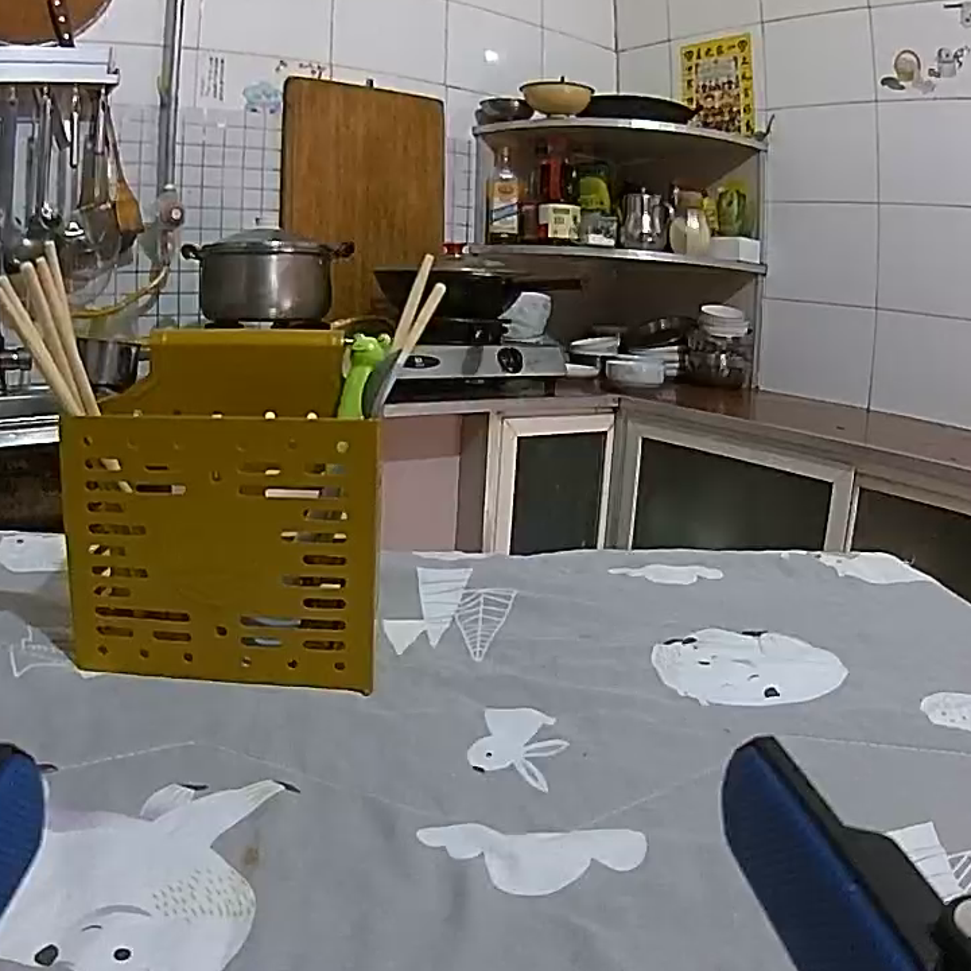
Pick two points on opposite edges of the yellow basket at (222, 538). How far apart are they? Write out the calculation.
Actual size ≈ 15.1 cm
Edges: (64, 504), (379, 519)
Size in pixels = √((379 − 64)² + (519 − 504)²) = 315 px
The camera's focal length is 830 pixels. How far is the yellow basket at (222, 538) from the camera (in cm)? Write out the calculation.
Depth = focal length × actual size ÷ size in pixels = 830 × 15.1 ÷ 315 = 39.8 cm
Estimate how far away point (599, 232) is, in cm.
193.0
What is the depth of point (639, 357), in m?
1.876
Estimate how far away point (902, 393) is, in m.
1.603
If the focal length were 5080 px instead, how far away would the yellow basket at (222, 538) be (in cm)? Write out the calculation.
Depth = focal length × actual size ÷ size in pixels = 5080 × 15.1 ÷ 315 = 243.5 cm
